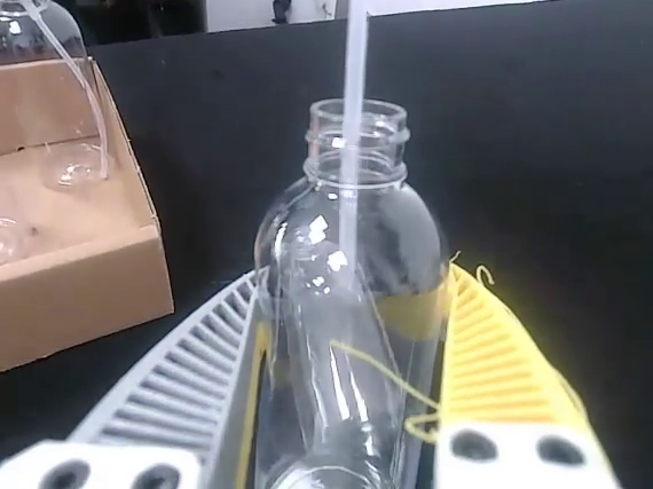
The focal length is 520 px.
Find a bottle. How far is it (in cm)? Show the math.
Pixel: (312, 312)
Endpoints: (258, 294), (447, 293)
Span in the image = sqrt((447 - 258)**2 + (294 - 293)**2) = 189 px
Physical span ~ 4.1 cm
Depth = focal length * physical span / span in the image = 520 * 4.1 / 189 = 11.3 cm
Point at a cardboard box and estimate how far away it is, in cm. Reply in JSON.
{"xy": [108, 283], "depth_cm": 23.0}
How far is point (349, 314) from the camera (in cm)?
10.6
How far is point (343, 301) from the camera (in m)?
0.106
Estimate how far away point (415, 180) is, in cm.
35.3
